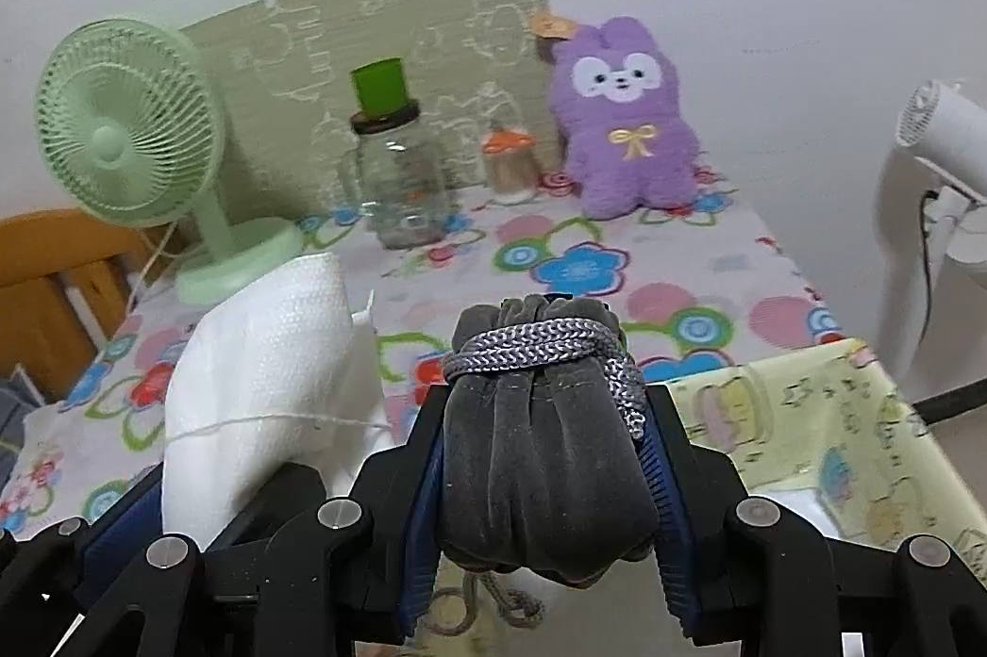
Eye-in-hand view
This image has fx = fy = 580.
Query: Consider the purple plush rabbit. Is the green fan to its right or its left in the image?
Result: left
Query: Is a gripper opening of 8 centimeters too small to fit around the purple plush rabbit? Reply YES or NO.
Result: YES.
